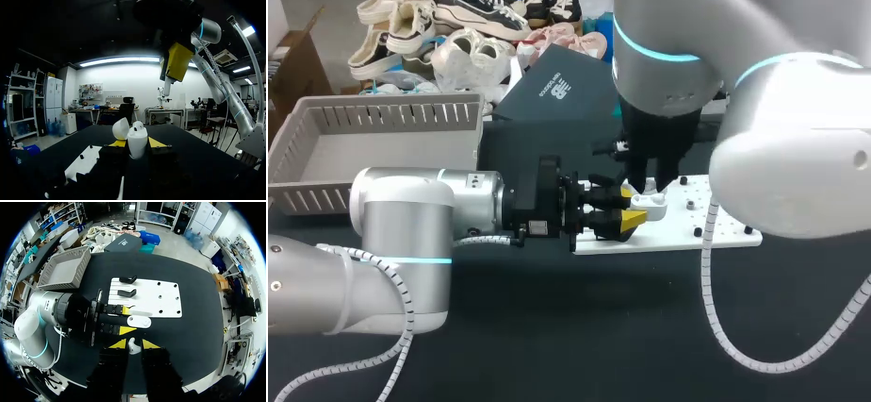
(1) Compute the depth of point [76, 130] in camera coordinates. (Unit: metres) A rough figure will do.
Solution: 2.3
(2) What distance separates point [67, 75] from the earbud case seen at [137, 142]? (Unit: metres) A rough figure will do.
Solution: 4.0
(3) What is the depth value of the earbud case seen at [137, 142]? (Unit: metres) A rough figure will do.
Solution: 0.1
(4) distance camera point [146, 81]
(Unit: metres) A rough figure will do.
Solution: 3.1
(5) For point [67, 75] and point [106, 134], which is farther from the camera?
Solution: point [67, 75]
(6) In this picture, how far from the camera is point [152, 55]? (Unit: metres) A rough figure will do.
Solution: 2.6
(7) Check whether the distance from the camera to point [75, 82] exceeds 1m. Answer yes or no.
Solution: Yes
